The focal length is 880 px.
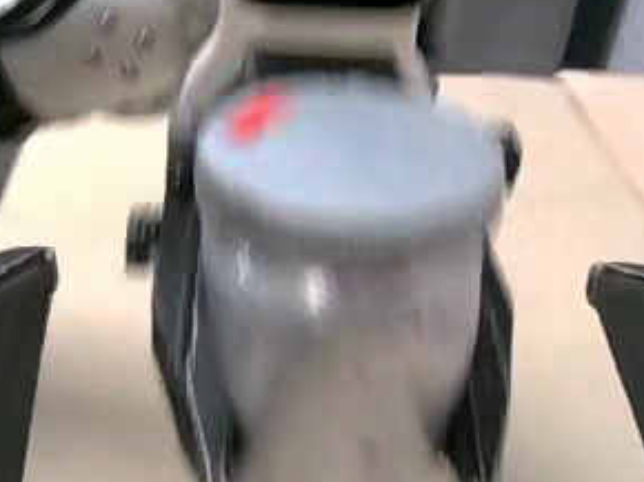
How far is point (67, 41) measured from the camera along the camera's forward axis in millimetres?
263

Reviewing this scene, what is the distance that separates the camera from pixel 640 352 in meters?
0.10

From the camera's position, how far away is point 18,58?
269mm

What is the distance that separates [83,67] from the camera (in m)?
0.27

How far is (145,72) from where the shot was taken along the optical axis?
27.1 cm

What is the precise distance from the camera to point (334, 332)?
127 mm

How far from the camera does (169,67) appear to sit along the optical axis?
10.62 inches

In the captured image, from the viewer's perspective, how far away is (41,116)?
29.2 centimetres

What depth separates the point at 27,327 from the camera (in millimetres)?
92
